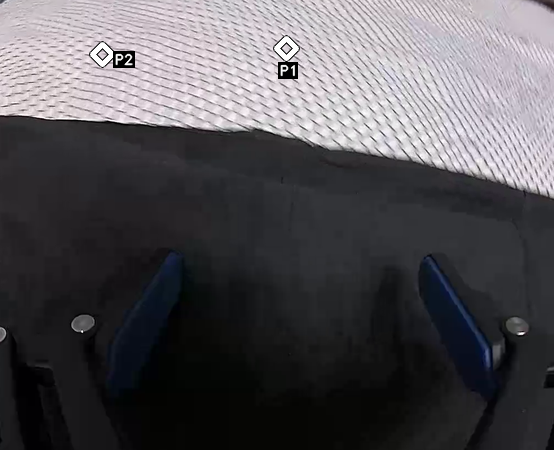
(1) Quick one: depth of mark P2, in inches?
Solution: Maybe 9.5in.
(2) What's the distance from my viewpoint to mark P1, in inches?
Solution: It's 10.4in away.
